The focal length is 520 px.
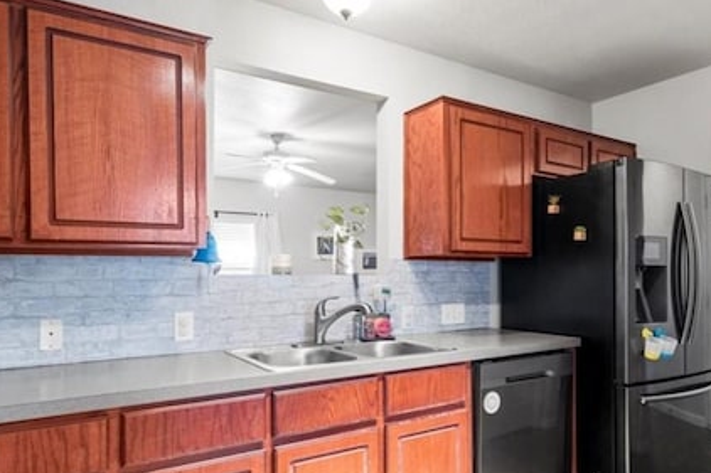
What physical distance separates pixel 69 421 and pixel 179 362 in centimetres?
55

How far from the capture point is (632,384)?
7.70ft

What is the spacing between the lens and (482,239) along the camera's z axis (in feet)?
8.71

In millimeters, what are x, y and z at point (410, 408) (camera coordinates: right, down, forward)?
(217, 677, 1964)

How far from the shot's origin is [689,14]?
2.56m

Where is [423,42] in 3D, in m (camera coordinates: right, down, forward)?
(0.38, -1.05, 2.91)

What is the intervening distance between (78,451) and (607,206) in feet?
7.78

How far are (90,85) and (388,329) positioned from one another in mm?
1591

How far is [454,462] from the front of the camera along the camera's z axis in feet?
6.73

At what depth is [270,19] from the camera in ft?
8.33

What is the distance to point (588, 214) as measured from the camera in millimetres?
2564

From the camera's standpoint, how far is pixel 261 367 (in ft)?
5.79

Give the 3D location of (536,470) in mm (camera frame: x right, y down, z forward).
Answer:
(850, 1099, 2289)

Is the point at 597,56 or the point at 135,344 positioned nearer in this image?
the point at 135,344

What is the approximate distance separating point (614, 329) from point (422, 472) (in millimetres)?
1181

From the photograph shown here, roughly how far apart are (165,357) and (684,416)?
2.52 meters

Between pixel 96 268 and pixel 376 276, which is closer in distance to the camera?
pixel 96 268

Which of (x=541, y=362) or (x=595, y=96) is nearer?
(x=541, y=362)

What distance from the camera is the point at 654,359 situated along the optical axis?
2.39 meters

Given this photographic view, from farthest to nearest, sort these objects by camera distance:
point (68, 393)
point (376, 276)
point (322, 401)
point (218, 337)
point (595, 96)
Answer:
1. point (595, 96)
2. point (376, 276)
3. point (218, 337)
4. point (322, 401)
5. point (68, 393)

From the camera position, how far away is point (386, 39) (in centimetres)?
287

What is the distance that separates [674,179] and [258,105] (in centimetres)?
278

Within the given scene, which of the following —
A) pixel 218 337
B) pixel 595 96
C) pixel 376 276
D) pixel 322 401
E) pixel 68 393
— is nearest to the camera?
pixel 68 393
